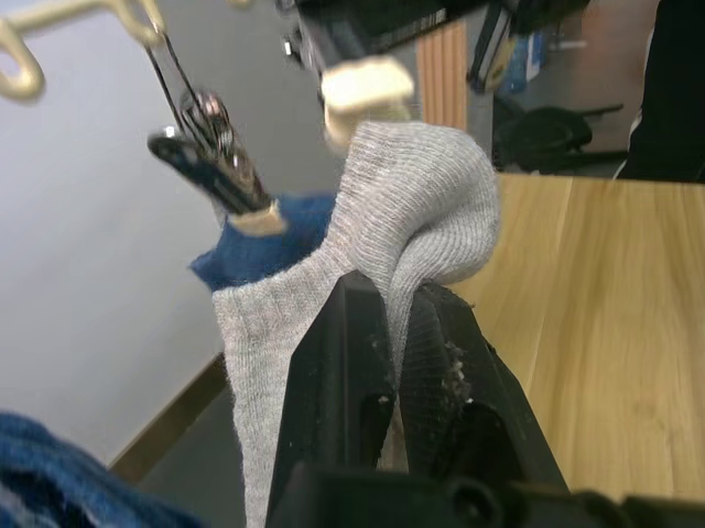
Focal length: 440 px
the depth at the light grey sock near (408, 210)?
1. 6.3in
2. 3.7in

2. 3.7in

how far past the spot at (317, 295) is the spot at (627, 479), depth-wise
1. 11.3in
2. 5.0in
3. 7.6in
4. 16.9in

2. 5.0in

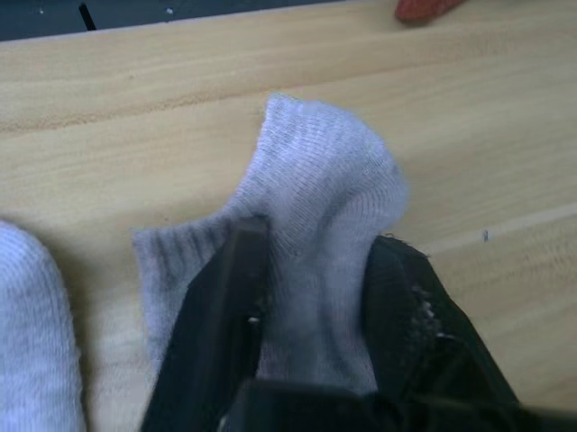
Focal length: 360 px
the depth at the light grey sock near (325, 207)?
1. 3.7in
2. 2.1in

1. 3.7in

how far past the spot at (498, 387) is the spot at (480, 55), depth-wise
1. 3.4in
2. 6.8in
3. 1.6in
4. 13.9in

1. 3.4in

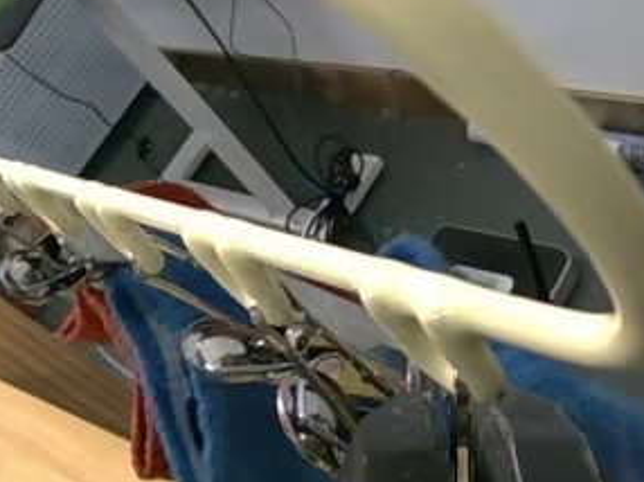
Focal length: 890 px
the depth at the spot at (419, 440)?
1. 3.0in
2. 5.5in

1. 3.0in

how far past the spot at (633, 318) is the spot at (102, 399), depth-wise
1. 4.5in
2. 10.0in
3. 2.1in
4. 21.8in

4. 21.8in

